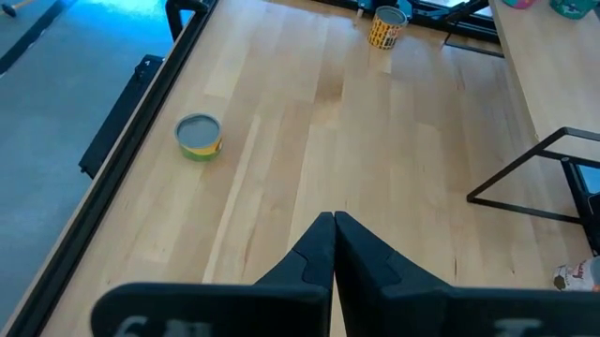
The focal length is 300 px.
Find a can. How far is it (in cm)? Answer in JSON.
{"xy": [199, 126], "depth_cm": 44.7}
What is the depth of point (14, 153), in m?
1.294
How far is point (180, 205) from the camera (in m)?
0.412
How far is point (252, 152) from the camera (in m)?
0.472
